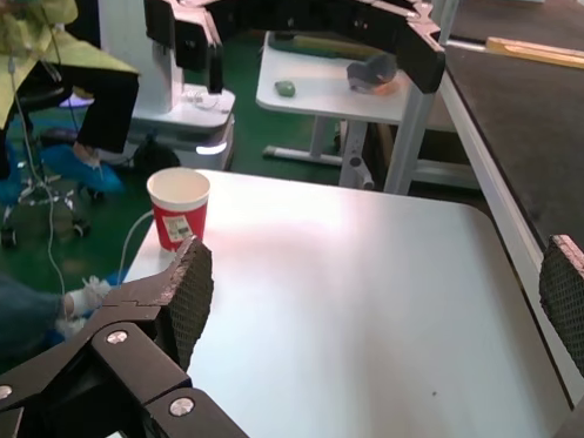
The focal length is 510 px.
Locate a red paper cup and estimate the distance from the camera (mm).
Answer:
[178, 206], 722 mm

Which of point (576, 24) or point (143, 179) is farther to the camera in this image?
point (143, 179)

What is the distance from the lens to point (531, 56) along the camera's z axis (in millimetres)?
1011

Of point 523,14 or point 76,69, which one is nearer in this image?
point 523,14

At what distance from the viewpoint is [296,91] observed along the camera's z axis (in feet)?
4.692

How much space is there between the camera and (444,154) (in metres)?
1.265

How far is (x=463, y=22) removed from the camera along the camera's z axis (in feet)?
3.921

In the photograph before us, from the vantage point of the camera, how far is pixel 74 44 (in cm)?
183.1

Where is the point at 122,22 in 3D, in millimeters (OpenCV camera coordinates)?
(-645, -756, 2038)

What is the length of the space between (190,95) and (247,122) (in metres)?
0.533

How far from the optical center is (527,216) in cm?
53.4

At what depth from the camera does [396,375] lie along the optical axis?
63.2cm

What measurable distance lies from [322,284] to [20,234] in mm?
1622

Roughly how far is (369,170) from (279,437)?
103.6 cm

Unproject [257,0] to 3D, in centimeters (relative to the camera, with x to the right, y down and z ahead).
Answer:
(-1.9, -12.6, 29.9)

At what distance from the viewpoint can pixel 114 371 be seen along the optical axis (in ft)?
0.307

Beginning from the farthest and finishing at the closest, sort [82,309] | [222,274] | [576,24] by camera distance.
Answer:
1. [82,309]
2. [576,24]
3. [222,274]

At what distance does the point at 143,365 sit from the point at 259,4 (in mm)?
255
